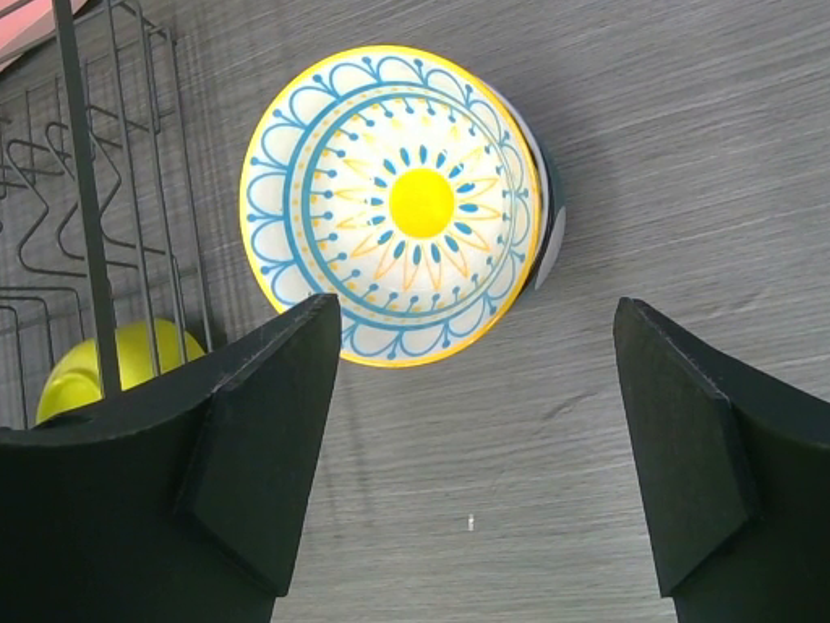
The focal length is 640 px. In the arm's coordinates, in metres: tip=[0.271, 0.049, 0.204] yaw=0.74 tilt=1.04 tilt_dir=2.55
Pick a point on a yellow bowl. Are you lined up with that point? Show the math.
Yellow bowl: at (73, 386)
Where the gripper would land if lowered straight down: (615, 312)
Error right in the picture ≈ -0.288 m
Error up in the picture ≈ -0.044 m
Picture right, in the arm's axes = (cos(yaw), sin(yaw)) = (cos(0.74), sin(0.74)) = (0.738, 0.674)
Picture up, in the arm's axes = (-sin(yaw), cos(yaw)) = (-0.674, 0.738)
Move = error right × picture right + error up × picture up = -0.288 × (0.738, 0.674) + (-0.044) × (-0.674, 0.738) = (-0.183, -0.227) m
Goal = tip + move = (0.271, 0.049) + (-0.183, -0.227) = (0.088, -0.178) m
Distance to move = √((-0.183)² + (-0.227)²) = 0.292 m
Lined up (within 0.02 m)? 0.292 ≥ 0.02, so no
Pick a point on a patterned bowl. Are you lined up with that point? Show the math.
Patterned bowl: at (391, 180)
Where the gripper would land if lowered straight down: (615, 312)
Error right in the picture ≈ -0.085 m
Error up in the picture ≈ 0.058 m
Picture right, in the arm's axes = (cos(yaw), sin(yaw)) = (cos(0.74), sin(0.74)) = (0.738, 0.674)
Picture up, in the arm's axes = (-sin(yaw), cos(yaw)) = (-0.674, 0.738)
Move = error right × picture right + error up × picture up = -0.085 × (0.738, 0.674) + 0.058 × (-0.674, 0.738) = (-0.102, -0.014) m
Goal = tip + move = (0.271, 0.049) + (-0.102, -0.014) = (0.169, 0.035) m
Distance to move = √((-0.102)² + (-0.014)²) = 0.103 m
Lined up (within 0.02 m)? 0.103 ≥ 0.02, so no
